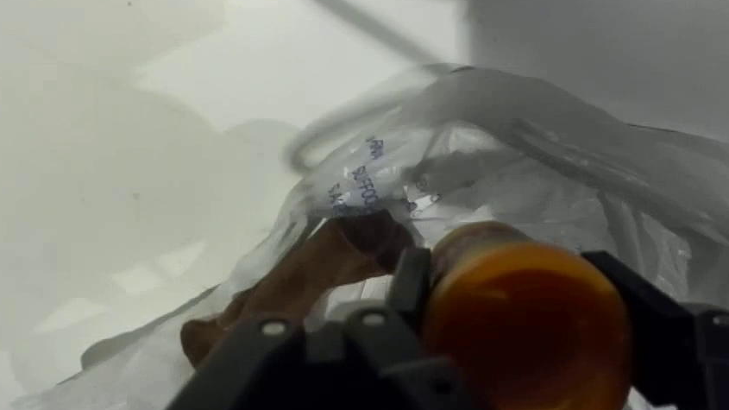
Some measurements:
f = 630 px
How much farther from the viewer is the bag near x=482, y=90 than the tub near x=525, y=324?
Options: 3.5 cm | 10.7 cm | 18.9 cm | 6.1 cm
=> 10.7 cm
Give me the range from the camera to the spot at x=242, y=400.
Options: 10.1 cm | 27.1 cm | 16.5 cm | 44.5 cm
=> 10.1 cm
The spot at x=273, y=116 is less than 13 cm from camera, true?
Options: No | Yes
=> No
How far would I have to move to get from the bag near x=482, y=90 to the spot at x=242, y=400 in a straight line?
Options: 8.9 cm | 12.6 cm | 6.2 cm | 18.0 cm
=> 18.0 cm
